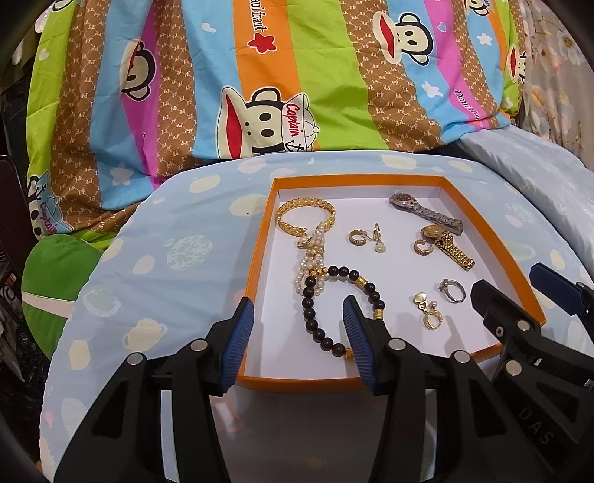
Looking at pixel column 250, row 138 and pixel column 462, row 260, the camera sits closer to pixel column 462, row 260.
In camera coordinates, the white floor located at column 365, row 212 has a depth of twenty-four centimetres.
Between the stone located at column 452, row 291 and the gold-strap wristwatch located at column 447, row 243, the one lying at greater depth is the gold-strap wristwatch.
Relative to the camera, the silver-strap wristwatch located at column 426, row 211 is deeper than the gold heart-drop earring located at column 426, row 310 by eight centimetres.
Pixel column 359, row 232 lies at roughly twenty-one centimetres from the camera.
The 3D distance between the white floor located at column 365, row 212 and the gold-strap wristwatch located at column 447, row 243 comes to nine centimetres.
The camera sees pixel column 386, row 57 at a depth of forty-one centimetres.
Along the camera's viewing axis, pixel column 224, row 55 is thirty-six centimetres out.
